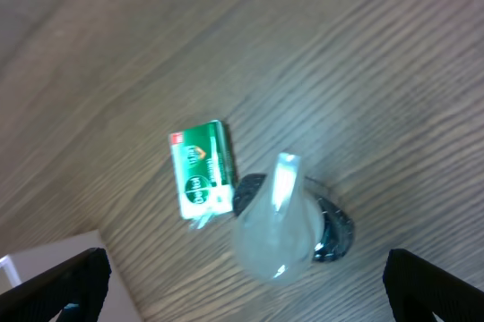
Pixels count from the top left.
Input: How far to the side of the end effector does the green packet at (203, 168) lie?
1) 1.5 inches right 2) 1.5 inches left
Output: 2
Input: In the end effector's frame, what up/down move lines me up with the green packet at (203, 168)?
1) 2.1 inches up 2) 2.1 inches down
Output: 2
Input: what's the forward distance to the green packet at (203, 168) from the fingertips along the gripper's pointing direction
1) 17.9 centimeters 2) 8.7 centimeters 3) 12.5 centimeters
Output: 1
